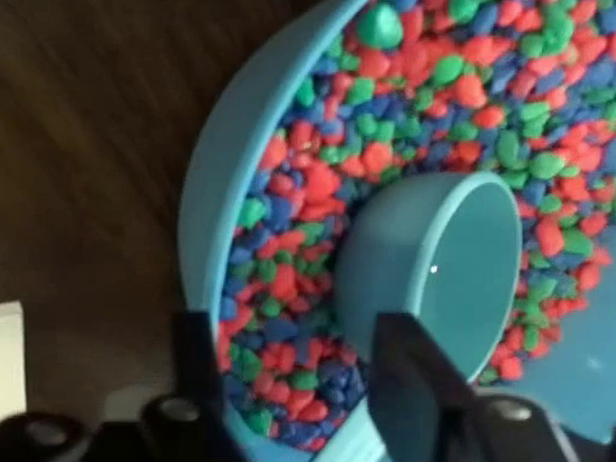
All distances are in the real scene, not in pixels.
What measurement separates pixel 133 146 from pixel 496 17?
0.354 feet

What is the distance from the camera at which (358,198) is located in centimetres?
26.9

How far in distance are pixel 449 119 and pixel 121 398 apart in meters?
0.127

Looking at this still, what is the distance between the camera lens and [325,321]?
27.3cm

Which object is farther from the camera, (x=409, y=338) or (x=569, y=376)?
(x=569, y=376)

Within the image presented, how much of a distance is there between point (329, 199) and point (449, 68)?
49 mm

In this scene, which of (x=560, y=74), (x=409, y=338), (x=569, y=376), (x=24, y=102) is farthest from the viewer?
(x=569, y=376)

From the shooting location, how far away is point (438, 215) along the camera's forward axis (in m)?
0.249

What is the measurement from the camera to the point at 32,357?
238 millimetres

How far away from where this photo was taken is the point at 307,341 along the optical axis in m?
0.271

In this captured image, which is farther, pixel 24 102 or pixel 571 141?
pixel 571 141

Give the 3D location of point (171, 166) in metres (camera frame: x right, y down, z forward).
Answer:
(-0.038, -0.018, 0.247)

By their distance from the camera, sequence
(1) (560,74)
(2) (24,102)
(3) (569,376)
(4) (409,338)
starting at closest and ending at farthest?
(4) (409,338), (2) (24,102), (1) (560,74), (3) (569,376)

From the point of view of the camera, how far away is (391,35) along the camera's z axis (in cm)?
24.8

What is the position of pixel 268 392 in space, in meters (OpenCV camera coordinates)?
(-0.012, 0.048, 0.266)

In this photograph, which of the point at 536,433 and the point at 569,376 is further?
the point at 569,376

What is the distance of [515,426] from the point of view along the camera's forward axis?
13.0 cm

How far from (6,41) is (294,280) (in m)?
0.106

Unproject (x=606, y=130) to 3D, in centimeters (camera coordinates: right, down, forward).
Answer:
(9.2, -3.1, 30.8)

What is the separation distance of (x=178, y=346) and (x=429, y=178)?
131 millimetres

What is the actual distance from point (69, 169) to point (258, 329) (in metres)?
0.074

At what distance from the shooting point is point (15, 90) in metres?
0.211

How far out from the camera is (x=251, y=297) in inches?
10.11
